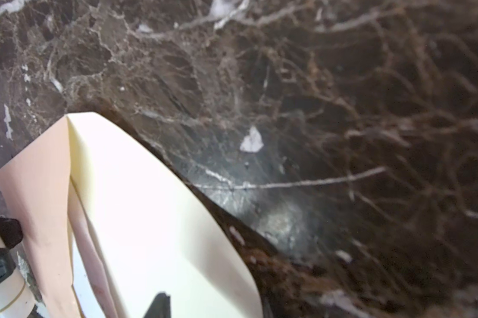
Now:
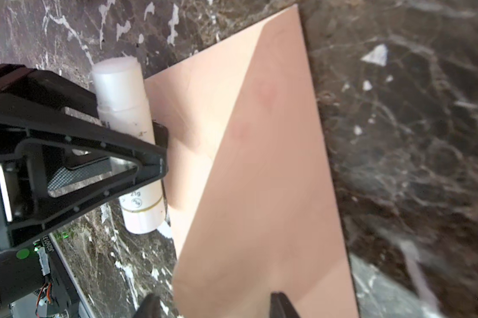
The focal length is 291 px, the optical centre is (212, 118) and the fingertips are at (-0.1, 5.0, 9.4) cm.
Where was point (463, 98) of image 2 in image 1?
[183, 178]
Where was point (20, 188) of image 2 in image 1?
out of view
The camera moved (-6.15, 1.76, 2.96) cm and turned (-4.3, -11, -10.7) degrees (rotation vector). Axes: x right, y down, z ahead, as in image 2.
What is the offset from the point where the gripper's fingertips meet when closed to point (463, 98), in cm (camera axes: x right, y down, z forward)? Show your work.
Match in image 1: (183, 178)
Lens distortion: small
With the camera's turn undone = (183, 178) rotated by (4.3, 11, 10.7) degrees = (230, 154)
Parallax in x = 230 - 463 = -233 px
Pixels from centre = 230 - 212 = 18 px
Depth = (focal length * move right - pixels from centre * move ahead) / parallax = (291 * (-6.15) - 18 * 2.96) / (-233) = (-1789.65 - 53.28) / (-233) = -1842.93 / (-233) = 7.9 cm
Right of the camera = (x - centre x) * depth / focal length = (463 - 212) * 7.9 / 291 = 6.8 cm
Down from the camera = (y - centre y) * depth / focal length = (98 - 118) * 7.9 / 291 = -0.5 cm
Offset = (right, down, depth) - fingertips = (6.8, -0.5, 7.9) - (-0.1, 5.0, 9.4) = (6.9, -5.5, -1.5) cm
Would the fingertips close on that exact spot? no
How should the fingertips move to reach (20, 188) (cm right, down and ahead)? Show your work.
Match in image 1: out of view, so can't triangulate
Depth by eye ~ 12.6 cm
Right of the camera ~ -8.3 cm
Down from the camera ~ 2.8 cm
Offset = (right, down, depth) - fingertips = (-8.3, 2.8, 12.6) - (-0.1, 5.0, 9.4) = (-8.2, -2.2, 3.2) cm
Would the fingertips close on that exact spot? no
